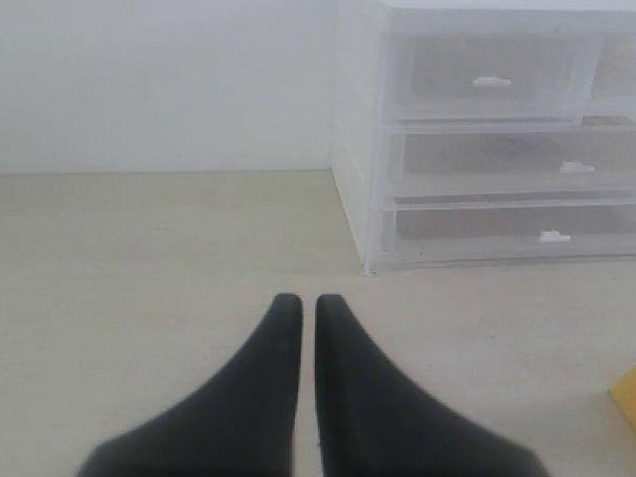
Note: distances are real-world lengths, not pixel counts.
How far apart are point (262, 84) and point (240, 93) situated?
0.03m

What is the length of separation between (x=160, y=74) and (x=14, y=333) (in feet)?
1.09

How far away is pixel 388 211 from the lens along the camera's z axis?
1.521 feet

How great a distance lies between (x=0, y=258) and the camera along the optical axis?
0.50m

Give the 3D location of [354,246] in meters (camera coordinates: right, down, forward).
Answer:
(0.038, 0.008, 0.528)

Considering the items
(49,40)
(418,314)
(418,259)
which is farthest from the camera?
(49,40)

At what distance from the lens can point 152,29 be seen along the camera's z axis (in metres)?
0.57

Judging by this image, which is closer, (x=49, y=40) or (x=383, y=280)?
(x=383, y=280)

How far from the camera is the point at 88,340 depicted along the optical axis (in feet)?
1.32

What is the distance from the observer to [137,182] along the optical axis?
644mm

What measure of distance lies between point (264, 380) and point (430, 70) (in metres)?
0.37

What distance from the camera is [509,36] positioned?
1.279ft

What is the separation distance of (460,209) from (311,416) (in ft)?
0.77

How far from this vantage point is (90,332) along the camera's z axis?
40.9cm

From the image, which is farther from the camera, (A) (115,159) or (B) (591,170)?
(A) (115,159)

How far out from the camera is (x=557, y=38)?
0.40 metres

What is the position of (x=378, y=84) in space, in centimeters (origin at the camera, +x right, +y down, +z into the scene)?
(4.9, -12.4, 40.7)

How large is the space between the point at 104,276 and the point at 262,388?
0.44 meters

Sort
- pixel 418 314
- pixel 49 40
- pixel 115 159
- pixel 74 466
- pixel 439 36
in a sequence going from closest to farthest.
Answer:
pixel 74 466 → pixel 439 36 → pixel 418 314 → pixel 49 40 → pixel 115 159

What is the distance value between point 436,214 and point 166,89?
356mm

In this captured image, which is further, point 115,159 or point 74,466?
point 115,159

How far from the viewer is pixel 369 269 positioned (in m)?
0.49

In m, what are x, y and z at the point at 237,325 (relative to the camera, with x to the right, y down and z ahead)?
(-0.065, 0.070, 0.419)
